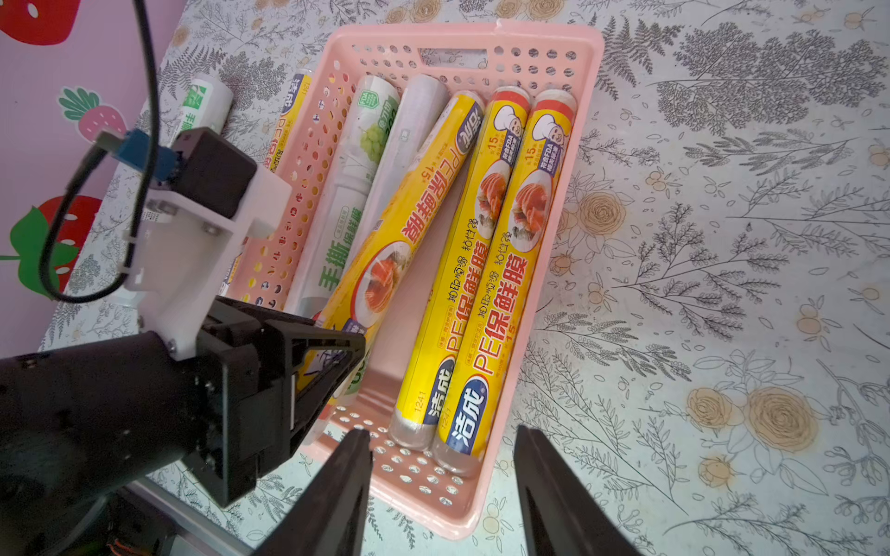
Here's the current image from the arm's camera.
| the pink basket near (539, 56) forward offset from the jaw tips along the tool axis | 24.5 centimeters |
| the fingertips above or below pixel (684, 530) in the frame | above |
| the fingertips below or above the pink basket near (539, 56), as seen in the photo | below |
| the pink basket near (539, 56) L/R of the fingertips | right |
